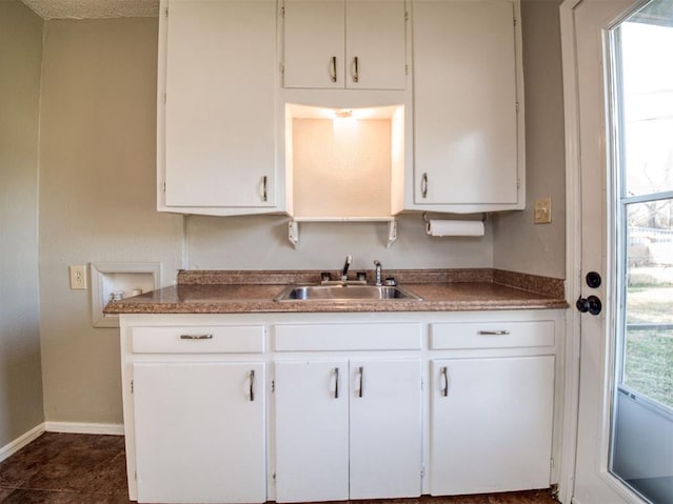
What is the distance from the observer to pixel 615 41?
1.11 m

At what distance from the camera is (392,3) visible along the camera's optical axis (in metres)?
1.45

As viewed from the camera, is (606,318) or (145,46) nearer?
(606,318)

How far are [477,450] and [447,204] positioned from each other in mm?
1093

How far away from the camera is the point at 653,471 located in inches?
40.3

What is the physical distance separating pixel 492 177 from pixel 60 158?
2.35 m

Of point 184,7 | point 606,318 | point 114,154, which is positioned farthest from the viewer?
point 114,154

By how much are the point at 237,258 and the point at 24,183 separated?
1.20 metres

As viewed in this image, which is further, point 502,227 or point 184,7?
point 502,227

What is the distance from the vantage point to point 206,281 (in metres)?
1.75

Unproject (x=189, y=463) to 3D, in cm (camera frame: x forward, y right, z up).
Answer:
(124, -60, -86)

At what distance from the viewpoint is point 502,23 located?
4.87 ft

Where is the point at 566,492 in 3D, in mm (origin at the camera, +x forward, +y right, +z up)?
(1274, 963, -1011)

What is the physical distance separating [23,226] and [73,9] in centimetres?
122

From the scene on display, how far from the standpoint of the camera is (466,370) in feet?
4.11

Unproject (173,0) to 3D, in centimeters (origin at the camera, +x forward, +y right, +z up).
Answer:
(142, -77, 118)

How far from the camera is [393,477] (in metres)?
1.25

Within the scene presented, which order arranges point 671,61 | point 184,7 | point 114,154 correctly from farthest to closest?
point 114,154 → point 184,7 → point 671,61

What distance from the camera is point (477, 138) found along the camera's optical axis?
149 cm

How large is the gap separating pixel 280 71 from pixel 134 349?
1.38 m

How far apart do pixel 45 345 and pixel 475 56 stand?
2.79 meters

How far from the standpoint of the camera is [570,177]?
49.5 inches

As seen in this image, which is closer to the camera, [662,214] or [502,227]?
[662,214]
